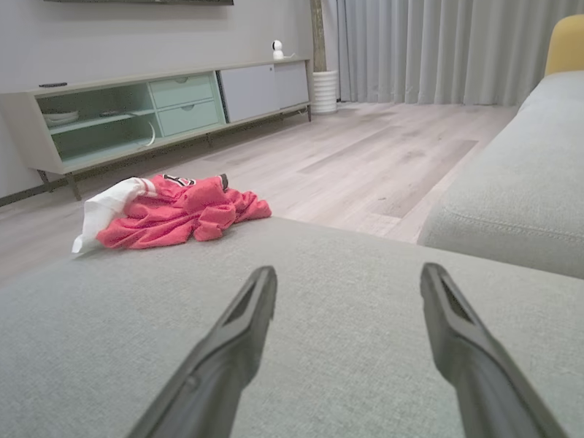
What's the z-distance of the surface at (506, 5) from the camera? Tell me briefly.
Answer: From where the picture was taken, the surface at (506, 5) is about 2898 mm away.
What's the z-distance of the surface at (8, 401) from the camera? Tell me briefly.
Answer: From where the picture was taken, the surface at (8, 401) is about 262 mm away.
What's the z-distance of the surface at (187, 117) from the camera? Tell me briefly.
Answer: From where the picture was taken, the surface at (187, 117) is about 2300 mm away.
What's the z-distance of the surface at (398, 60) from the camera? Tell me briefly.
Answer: From where the picture was taken, the surface at (398, 60) is about 3661 mm away.
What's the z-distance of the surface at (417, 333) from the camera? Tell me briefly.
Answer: From where the picture was taken, the surface at (417, 333) is about 243 mm away.
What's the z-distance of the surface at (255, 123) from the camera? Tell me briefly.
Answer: From where the picture was taken, the surface at (255, 123) is about 3351 mm away.
